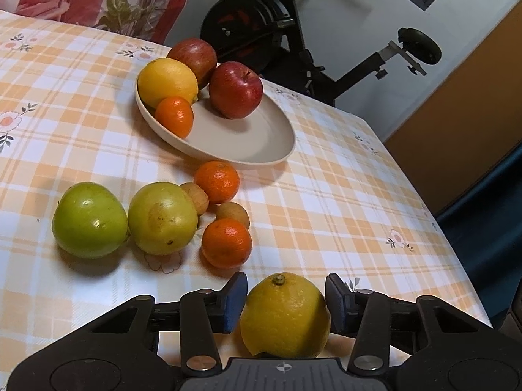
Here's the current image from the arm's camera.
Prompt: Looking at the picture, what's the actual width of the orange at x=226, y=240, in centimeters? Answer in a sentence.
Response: The span of the orange at x=226, y=240 from edge to edge is 3.5 cm.

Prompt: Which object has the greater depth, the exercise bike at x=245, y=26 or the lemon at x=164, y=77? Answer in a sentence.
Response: Comparing the lemon at x=164, y=77 and the exercise bike at x=245, y=26, the more distant object is the exercise bike.

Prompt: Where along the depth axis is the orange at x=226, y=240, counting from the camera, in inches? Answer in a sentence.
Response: Seen from the camera, the orange at x=226, y=240 lies at a depth of 7.3 in.

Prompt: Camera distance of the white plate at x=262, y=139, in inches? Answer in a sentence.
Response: The range from the camera to the white plate at x=262, y=139 is 13.1 in.

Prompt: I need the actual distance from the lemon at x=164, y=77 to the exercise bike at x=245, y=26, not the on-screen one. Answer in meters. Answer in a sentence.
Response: The Euclidean distance from the lemon at x=164, y=77 to the exercise bike at x=245, y=26 measures 1.183 m.

